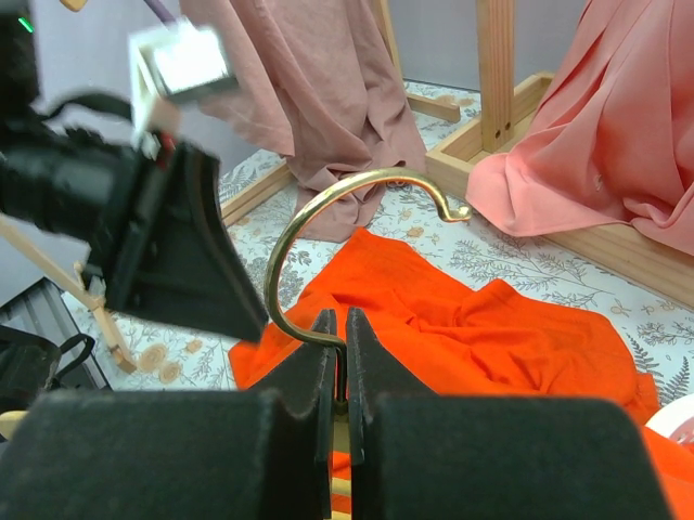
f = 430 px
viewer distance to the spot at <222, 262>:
232mm
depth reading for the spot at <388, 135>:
657mm
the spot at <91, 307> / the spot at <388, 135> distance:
491mm
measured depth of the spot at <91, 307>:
571mm
